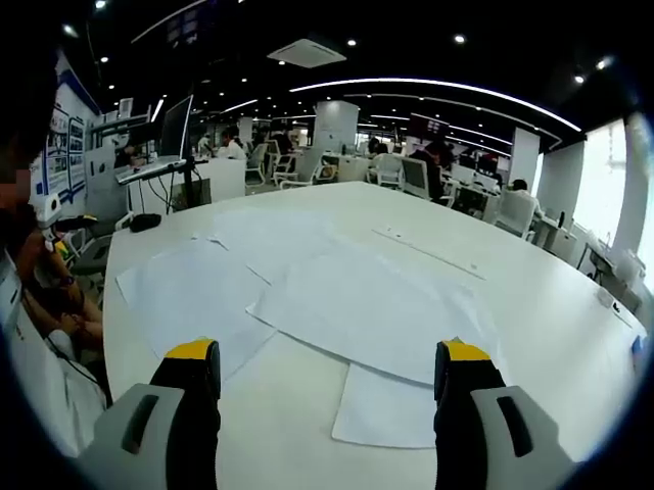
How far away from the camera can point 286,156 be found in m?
4.108

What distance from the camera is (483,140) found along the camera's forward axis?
13.201 feet

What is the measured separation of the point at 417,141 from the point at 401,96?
2947 mm

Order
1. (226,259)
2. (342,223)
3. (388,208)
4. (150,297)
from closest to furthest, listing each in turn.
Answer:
(150,297)
(226,259)
(342,223)
(388,208)

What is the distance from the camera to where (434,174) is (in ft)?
5.925

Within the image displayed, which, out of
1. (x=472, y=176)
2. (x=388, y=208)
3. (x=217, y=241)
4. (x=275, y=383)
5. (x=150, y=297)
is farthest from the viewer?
(x=472, y=176)

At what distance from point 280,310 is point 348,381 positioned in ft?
0.392

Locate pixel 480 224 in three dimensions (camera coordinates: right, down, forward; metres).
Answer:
(0.649, -0.101, 0.738)

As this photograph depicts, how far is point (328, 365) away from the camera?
0.191m

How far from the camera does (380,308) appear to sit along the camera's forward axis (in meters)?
0.272

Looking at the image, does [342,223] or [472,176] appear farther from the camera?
[472,176]

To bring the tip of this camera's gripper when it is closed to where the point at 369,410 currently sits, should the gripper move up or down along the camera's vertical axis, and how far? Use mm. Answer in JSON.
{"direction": "down", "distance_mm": 88}

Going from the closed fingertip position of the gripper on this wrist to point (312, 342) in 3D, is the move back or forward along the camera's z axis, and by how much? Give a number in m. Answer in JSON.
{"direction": "forward", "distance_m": 0.086}

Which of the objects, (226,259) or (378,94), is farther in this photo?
(378,94)

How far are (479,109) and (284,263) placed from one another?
5.662 meters

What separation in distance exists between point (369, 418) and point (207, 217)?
552 mm

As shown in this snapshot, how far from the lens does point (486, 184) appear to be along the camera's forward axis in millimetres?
2485

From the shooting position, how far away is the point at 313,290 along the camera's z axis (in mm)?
294

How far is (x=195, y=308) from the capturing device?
23.1cm

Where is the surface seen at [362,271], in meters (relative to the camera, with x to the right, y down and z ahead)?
(0.058, 0.038, 0.350)

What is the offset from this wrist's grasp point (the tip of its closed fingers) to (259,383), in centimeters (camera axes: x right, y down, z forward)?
(-7.4, 7.0, 3.5)

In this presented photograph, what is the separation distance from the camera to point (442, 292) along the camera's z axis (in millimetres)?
309

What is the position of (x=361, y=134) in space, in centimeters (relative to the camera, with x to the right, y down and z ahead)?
(83.5, -278.8, 470.9)

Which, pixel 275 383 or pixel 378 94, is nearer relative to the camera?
pixel 275 383

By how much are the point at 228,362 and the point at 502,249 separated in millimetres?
737

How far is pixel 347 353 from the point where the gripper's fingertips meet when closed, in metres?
0.095

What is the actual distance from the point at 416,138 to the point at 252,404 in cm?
320.3
